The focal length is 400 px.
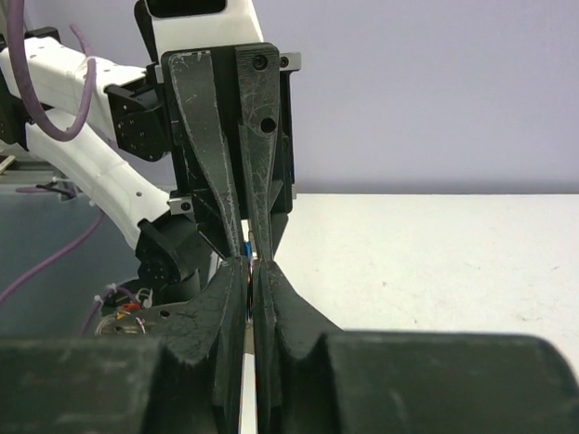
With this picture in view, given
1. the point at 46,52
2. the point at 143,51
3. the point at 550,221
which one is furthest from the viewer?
the point at 550,221

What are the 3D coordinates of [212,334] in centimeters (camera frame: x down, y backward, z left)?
(2.3, -7.8, 1.5)

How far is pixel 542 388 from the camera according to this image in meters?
0.032

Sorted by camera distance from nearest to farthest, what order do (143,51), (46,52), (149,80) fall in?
(149,80) < (46,52) < (143,51)

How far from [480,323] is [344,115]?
381 millimetres

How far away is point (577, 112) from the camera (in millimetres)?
715

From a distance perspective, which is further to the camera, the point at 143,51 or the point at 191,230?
the point at 143,51

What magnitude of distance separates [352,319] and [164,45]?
427 millimetres

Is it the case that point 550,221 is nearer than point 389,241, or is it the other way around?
point 389,241

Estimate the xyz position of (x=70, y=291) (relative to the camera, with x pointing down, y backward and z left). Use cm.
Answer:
(10.5, -54.6, 31.0)

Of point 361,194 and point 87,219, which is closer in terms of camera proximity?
point 87,219

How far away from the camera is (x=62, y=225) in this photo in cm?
65.8

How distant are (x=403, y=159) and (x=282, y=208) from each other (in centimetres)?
56.4

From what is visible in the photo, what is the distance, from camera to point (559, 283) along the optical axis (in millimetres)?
614

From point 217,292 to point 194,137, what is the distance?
112 mm

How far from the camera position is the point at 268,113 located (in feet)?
0.667

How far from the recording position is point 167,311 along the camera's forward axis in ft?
1.618

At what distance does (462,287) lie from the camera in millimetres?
596

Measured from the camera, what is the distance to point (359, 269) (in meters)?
0.614

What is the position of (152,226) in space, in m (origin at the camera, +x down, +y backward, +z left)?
(0.010, -0.435, 0.151)

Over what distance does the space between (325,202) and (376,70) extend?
0.238m

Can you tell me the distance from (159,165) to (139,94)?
17.04 inches

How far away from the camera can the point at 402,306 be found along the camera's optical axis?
56.2 cm
